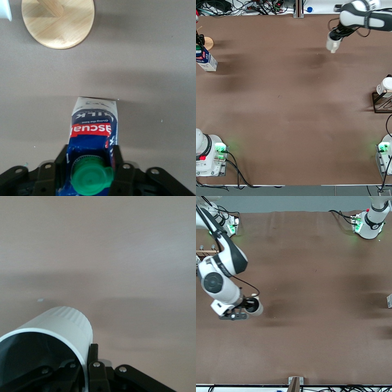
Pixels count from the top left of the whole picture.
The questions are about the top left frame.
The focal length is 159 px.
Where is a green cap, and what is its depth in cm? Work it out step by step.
Pixel: (92, 179)
Opposite edges: (72, 185), (104, 165)
Size in pixels = √((104 − 72)² + (185 − 165)²) = 38 px
Real size ≈ 3.0 cm
Depth = focal length × real size / size in pixels = 159 × 3.0 / 38 = 12.6 cm
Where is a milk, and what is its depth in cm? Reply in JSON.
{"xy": [94, 124], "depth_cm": 15.6}
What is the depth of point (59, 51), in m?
0.29
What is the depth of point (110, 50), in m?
0.29
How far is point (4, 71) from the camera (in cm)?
30.5
